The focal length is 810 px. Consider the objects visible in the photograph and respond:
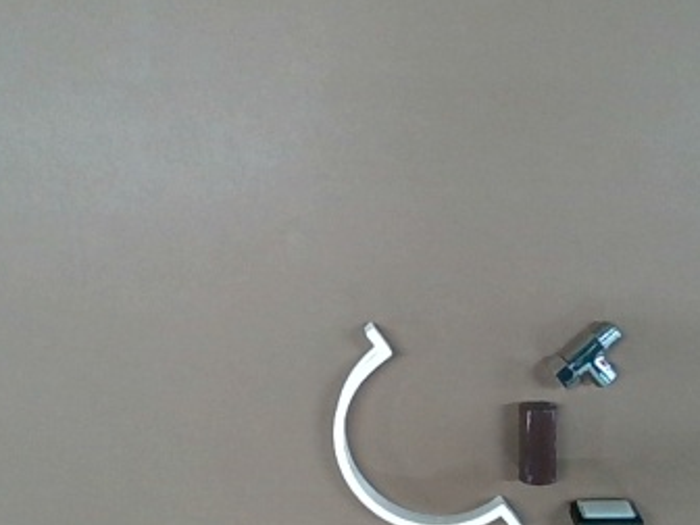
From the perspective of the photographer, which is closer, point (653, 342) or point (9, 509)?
point (653, 342)

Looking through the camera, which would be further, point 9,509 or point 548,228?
point 9,509

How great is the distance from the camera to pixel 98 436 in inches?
25.86

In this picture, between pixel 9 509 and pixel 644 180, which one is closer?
pixel 644 180

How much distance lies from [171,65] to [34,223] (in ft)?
0.55

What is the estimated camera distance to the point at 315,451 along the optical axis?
646 mm

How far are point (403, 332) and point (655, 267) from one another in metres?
0.20

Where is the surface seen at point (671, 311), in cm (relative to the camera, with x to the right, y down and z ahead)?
(24.8, 3.9, 62.2)

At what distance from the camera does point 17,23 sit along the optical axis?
641 mm

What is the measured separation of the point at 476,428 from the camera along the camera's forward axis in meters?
0.64

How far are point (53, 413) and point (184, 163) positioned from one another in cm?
23.4

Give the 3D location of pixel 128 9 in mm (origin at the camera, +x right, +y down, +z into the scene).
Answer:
(-168, -190, 635)

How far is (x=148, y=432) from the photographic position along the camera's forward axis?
65.4 cm

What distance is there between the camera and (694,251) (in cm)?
61.9

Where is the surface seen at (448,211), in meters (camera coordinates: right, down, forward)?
(0.076, -0.038, 0.628)

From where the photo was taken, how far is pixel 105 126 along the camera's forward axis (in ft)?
2.10

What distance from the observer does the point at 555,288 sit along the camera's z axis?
2.055ft

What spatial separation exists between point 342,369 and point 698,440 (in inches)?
11.33

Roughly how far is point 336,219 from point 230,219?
83mm

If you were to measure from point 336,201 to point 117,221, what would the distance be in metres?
0.17

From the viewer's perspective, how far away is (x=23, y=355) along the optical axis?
657 millimetres
